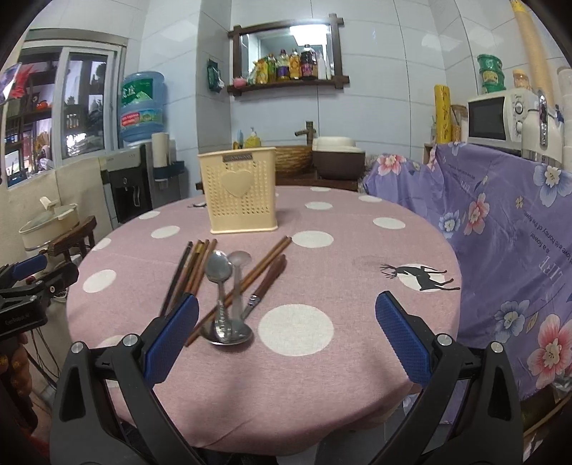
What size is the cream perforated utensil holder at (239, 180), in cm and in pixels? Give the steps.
Real size ≈ 13.0 cm
Edge pixels: (204, 192), (275, 188)
Size in the image = sqrt((275 - 204)^2 + (192 - 188)^2) = 71 px
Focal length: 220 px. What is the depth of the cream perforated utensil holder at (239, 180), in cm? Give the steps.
Distance = focal length * real size / size in the image = 220 * 13.0 / 71 = 40.3 cm
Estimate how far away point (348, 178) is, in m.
0.882
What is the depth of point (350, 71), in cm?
104.8
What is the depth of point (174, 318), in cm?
8.0
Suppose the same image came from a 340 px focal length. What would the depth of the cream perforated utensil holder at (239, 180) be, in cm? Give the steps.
Distance = focal length * real size / size in the image = 340 * 13.0 / 71 = 62.3 cm
